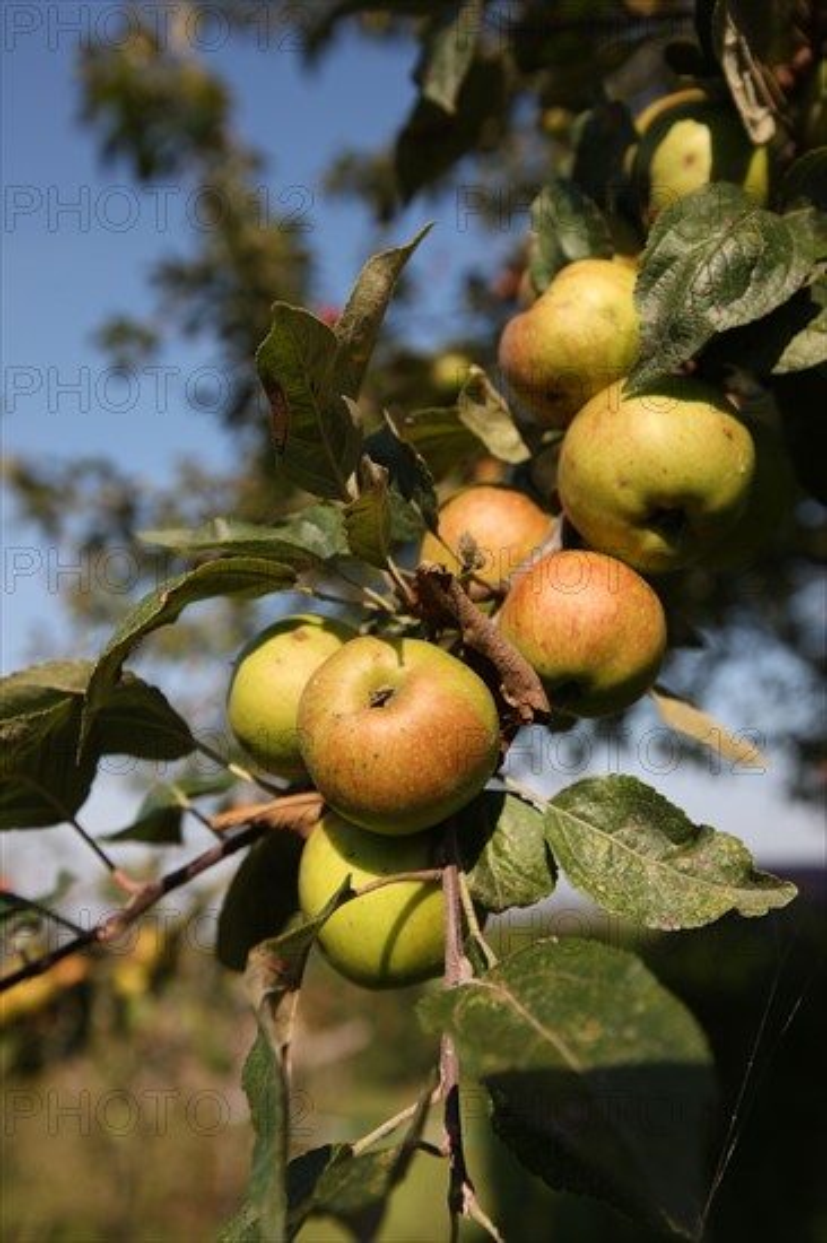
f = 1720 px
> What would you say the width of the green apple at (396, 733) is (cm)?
6.6 cm
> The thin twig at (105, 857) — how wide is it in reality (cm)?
0.3 cm
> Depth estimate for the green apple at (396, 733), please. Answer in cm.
55.3 cm
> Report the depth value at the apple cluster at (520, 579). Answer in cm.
61.3 cm
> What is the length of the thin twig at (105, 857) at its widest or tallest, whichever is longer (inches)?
1.5 in
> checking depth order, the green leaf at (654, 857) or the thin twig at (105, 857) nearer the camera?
the green leaf
